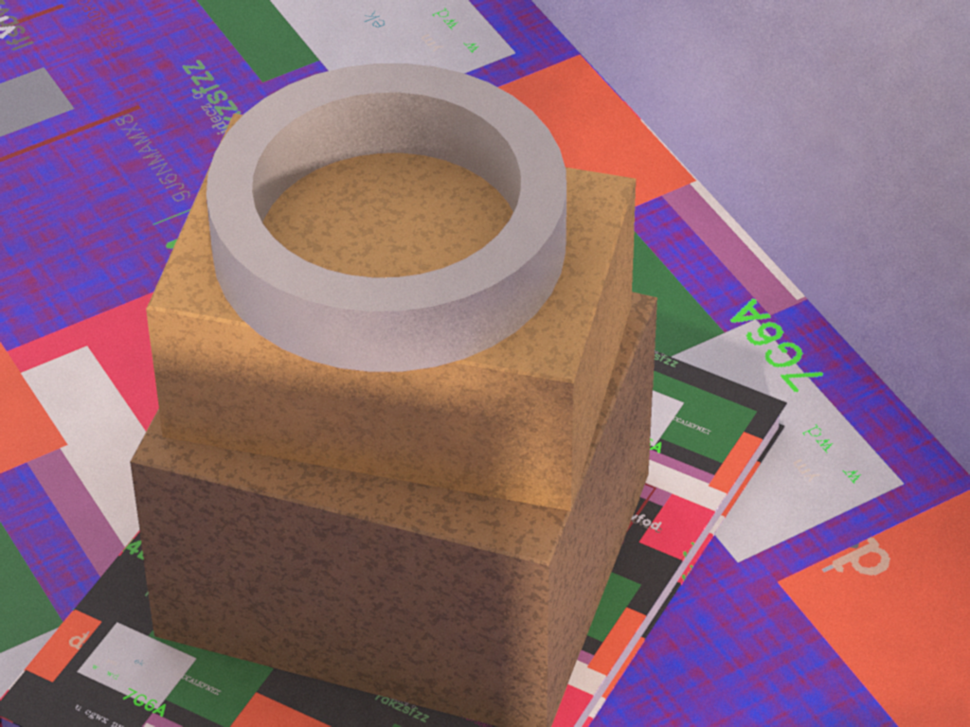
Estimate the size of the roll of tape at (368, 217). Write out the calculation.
Real size ≈ 10.0 cm
Edge pixels: (208, 217), (565, 217)
Size in pixels = 565 - 208 = 357 px
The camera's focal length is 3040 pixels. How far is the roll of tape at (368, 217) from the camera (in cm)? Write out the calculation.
Distance = focal length · real size / size in pixels = 3040 · 10.0 / 357 = 85.2 cm
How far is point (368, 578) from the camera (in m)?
0.897
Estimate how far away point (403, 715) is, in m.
0.934
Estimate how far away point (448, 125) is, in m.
0.887
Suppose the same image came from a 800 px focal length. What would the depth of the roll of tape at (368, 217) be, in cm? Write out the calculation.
Distance = focal length · real size / size in pixels = 800 · 10.0 / 357 = 22.4 cm
